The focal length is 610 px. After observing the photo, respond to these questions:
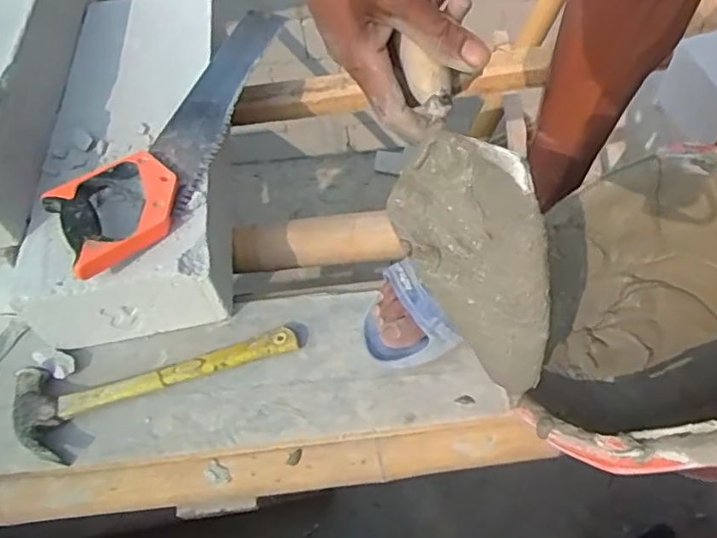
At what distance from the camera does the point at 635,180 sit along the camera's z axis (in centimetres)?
45.1

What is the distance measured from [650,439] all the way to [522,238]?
134 mm

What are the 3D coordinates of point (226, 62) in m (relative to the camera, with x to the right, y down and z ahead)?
(-0.179, -0.282, 0.840)

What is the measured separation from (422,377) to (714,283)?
285 mm

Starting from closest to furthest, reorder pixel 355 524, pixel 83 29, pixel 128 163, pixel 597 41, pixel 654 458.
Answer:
pixel 654 458
pixel 597 41
pixel 128 163
pixel 83 29
pixel 355 524

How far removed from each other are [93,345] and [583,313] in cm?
51.8

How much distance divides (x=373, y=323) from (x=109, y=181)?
0.317m

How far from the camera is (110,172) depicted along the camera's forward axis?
0.665 m

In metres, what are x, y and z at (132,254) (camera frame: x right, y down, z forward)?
(-0.224, -0.014, 0.619)

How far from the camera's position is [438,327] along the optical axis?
611mm

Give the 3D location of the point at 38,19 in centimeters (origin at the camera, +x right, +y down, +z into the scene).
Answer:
(-40.9, -32.0, 80.8)

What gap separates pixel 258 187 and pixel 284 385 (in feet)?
7.537

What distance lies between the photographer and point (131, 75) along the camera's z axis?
2.761 ft

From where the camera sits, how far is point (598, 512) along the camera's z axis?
2017 millimetres

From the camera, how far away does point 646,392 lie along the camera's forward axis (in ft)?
1.420

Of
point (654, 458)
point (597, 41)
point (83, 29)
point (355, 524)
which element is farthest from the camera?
point (355, 524)

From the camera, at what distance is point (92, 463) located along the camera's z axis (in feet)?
2.018

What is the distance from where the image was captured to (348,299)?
2.268ft

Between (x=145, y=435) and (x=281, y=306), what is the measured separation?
19.4cm

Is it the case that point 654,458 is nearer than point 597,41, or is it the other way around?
point 654,458

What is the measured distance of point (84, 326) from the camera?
665mm

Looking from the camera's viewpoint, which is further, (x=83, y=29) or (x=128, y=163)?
(x=83, y=29)

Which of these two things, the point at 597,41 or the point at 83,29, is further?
the point at 83,29
